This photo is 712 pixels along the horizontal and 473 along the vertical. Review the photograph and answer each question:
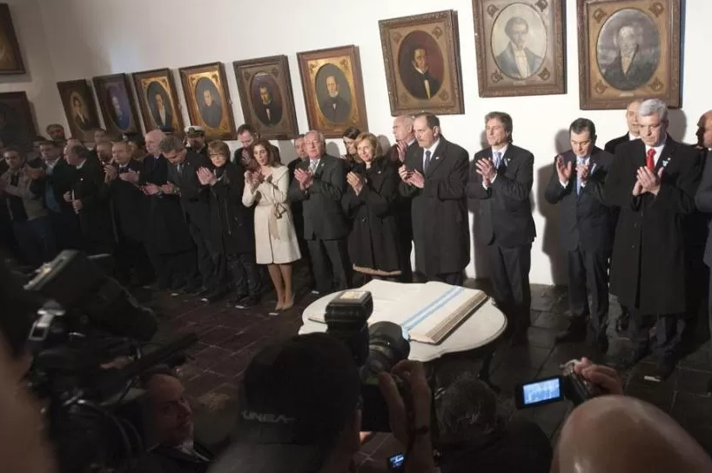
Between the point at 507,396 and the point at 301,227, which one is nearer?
the point at 507,396

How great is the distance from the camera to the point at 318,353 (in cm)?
129

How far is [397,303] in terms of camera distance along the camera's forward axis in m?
3.89

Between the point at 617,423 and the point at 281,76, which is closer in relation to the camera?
the point at 617,423

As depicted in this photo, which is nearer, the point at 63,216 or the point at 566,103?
the point at 566,103

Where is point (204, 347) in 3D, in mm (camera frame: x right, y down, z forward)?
(-1557, 1140, 5730)

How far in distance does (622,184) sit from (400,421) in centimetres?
334

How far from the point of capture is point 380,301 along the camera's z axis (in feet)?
13.0

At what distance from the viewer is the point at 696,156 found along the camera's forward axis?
3945mm

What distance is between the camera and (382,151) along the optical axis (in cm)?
626

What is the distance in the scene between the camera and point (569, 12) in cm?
534

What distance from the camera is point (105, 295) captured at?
3.82 ft

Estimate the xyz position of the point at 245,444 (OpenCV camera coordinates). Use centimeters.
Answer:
(-25, 47, 124)

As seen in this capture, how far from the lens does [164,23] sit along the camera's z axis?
8.62 m

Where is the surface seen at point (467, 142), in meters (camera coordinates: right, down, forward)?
(1.30, -1.10, 6.36)

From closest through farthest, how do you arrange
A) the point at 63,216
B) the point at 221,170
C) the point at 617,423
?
the point at 617,423 → the point at 221,170 → the point at 63,216

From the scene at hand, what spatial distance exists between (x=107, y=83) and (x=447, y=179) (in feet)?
24.1

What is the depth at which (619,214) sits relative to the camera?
14.3ft

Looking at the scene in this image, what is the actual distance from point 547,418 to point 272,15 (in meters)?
6.09

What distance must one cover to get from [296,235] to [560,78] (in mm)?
3336

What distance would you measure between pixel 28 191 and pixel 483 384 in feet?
24.7

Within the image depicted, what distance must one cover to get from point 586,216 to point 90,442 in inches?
162

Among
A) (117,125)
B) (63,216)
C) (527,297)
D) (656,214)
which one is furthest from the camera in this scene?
(117,125)
